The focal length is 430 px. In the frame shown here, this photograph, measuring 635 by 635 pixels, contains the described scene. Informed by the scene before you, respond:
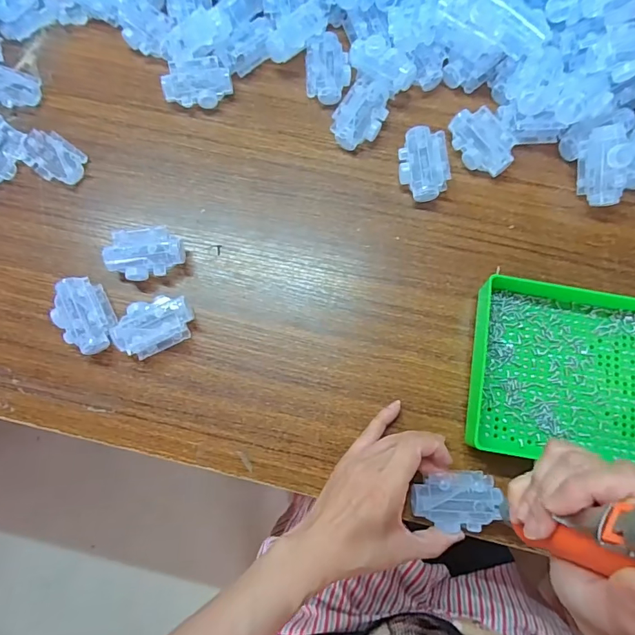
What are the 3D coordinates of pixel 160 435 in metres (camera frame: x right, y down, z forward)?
(-0.138, 0.104, 0.377)

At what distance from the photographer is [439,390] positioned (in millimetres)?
386

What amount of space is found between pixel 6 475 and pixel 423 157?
1131 mm

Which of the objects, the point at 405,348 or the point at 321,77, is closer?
the point at 405,348

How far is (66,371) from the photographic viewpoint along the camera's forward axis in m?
0.392

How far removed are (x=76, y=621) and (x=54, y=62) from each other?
48.26 inches

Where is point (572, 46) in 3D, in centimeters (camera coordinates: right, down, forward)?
(24.6, -26.2, 41.5)

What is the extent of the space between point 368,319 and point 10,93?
0.445 metres

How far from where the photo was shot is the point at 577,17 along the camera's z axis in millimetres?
407

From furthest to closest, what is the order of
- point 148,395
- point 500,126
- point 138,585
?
point 138,585, point 500,126, point 148,395

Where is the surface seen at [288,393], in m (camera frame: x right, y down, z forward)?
(-0.026, 0.068, 0.386)

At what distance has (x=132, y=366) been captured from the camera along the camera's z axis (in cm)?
39.2

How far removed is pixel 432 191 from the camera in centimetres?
41.3

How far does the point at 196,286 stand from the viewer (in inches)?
16.25

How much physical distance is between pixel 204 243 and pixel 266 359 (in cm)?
13.0

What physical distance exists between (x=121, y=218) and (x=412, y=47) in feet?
1.083

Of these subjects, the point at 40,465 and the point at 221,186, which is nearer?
the point at 221,186

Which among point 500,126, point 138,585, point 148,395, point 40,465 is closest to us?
point 148,395

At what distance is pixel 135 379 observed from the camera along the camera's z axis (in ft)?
1.272

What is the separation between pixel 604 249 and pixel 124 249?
45.5cm

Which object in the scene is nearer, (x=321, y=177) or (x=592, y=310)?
(x=592, y=310)

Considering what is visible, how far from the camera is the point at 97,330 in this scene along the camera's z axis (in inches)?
14.84

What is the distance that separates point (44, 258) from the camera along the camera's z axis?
415 mm
